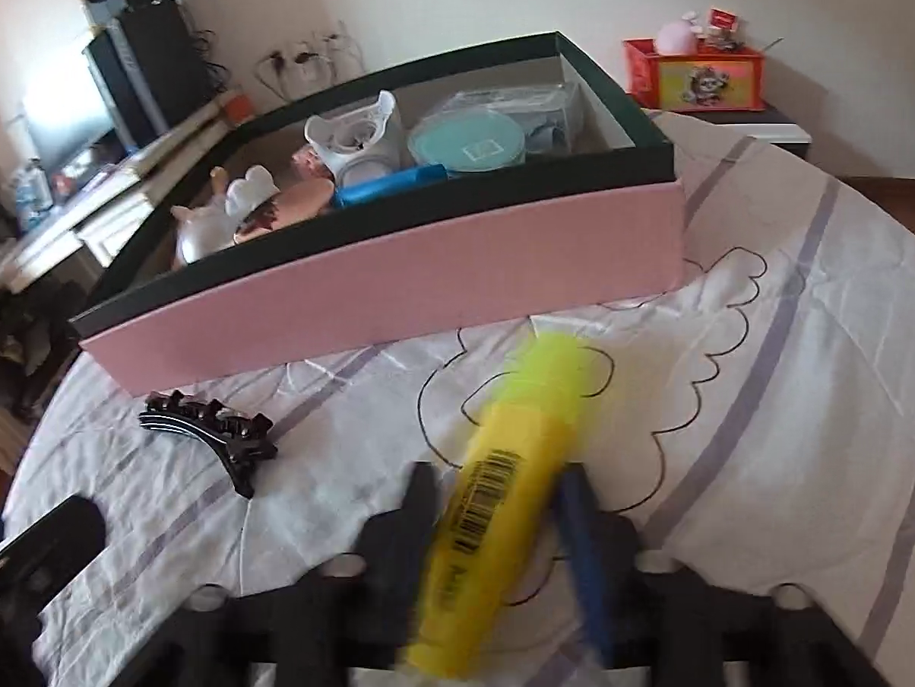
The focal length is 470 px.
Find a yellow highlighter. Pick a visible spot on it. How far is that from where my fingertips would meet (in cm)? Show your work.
Where the fingertips would meet: pixel (498, 490), depth ~ 12.9 cm
Yellow highlighter: pixel (523, 442), depth ~ 11.7 cm
Ahead = object depth - fingertip depth = 11.7 - 12.9 = -1.2 cm
Right of the fingertips ~ 0.6 cm
Down from the fingertips ~ -1.6 cm
Straight-line distance = sqrt(ahead**2 + right**2 + down**2) = sqrt((-1.2)**2 + 0.6**2 + (-1.6)**2) = 2.1 cm
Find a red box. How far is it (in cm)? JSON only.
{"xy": [713, 77], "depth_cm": 90.1}
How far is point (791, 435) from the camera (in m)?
0.116
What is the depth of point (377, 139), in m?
0.232
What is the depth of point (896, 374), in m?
0.115
